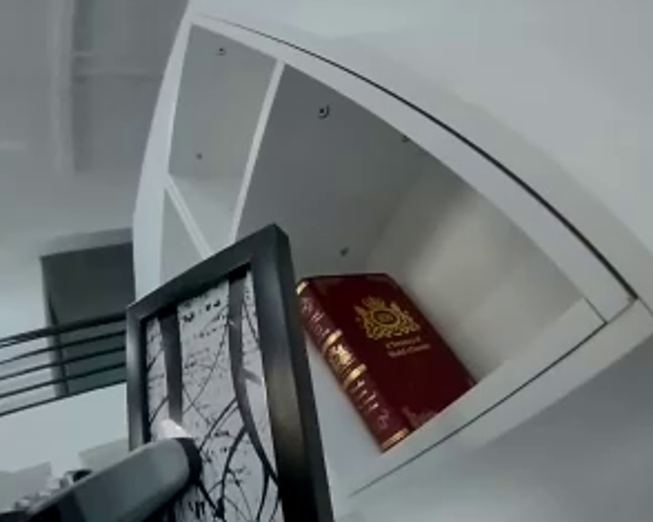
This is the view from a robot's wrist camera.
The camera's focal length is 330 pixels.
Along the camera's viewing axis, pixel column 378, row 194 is 0.48 metres out.
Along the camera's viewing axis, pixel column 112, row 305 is 3.09 metres out.
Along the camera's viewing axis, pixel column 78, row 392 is 2.00 metres out.
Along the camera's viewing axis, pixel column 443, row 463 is 0.18 metres out.
